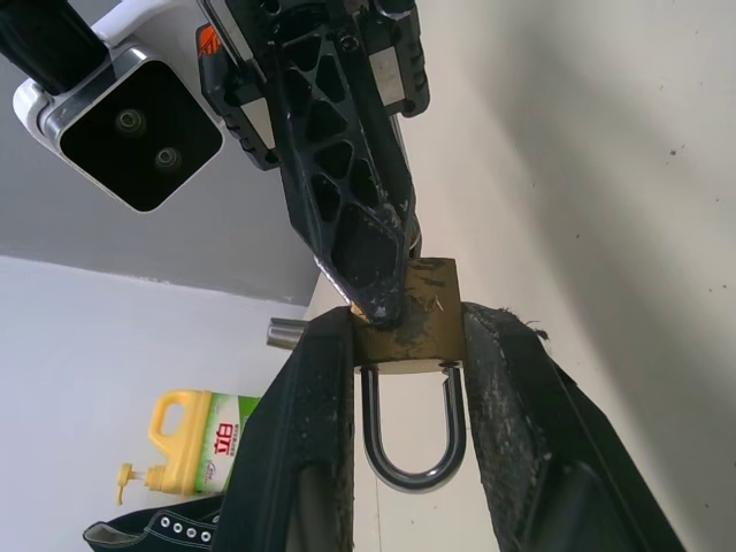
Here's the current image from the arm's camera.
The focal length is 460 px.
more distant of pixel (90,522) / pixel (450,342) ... Pixel (90,522).
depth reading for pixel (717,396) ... 4.8 inches.
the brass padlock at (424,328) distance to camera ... 3.7 inches.
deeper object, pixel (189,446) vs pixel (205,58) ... Pixel (189,446).
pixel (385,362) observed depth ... 3.7 inches.
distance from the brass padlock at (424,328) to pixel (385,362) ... 0.4 inches.
